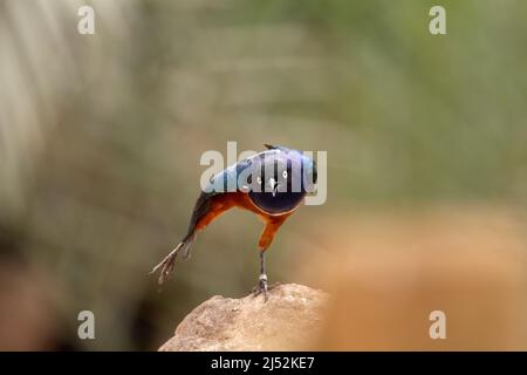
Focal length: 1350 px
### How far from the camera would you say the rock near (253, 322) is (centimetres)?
about 93.4cm

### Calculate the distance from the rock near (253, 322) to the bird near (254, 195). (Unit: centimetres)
about 9.6cm

